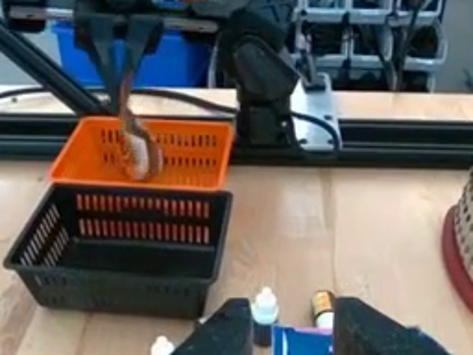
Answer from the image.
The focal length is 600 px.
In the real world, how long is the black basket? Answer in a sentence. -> In the real world, the longest dimension of the black basket is about 167 millimetres.
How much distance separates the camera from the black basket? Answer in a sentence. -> The distance between the camera and the black basket comes out to 519 millimetres.
